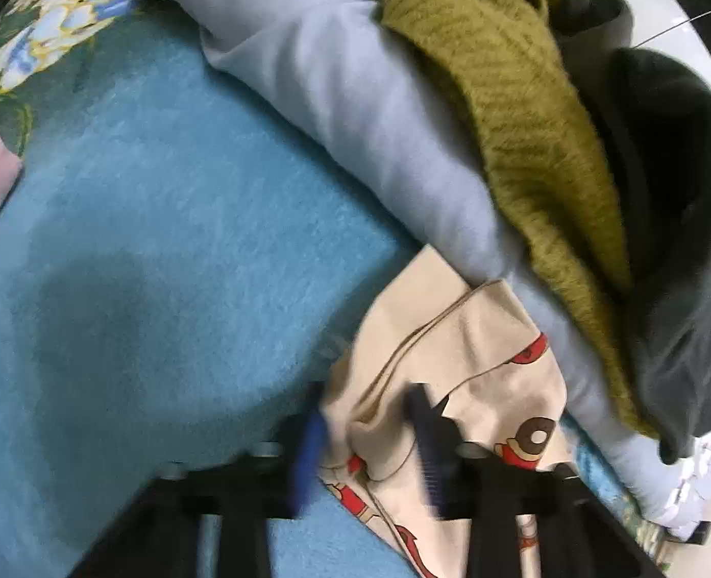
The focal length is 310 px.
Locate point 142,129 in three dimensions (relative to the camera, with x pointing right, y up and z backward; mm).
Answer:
(-98, 75, -106)

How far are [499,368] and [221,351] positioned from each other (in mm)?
109

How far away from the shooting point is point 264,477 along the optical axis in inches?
2.54

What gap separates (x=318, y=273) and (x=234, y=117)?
0.085 metres

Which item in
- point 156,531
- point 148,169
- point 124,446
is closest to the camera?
point 156,531

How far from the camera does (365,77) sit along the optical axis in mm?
86

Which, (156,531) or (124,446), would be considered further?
(124,446)

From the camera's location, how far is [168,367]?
0.098 meters

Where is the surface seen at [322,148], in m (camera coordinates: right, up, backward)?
(-0.015, 0.065, -0.133)

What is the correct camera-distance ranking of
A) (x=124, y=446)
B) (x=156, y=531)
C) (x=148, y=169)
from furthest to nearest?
(x=148, y=169), (x=124, y=446), (x=156, y=531)

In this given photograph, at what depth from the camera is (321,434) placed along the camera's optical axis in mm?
94

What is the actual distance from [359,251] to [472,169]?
58mm

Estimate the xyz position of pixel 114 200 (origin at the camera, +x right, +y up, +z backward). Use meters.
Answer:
(-0.101, 0.039, -0.099)

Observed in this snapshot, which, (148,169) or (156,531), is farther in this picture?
(148,169)

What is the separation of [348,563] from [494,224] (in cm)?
16.0

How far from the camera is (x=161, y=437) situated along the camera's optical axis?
9.2cm

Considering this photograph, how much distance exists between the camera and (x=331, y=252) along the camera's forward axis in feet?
0.420

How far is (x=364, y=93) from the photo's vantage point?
8.8 cm

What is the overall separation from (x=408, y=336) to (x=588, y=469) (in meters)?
0.166

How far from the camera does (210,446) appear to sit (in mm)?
98

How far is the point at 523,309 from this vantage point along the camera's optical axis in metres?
0.108

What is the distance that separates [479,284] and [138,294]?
133 millimetres
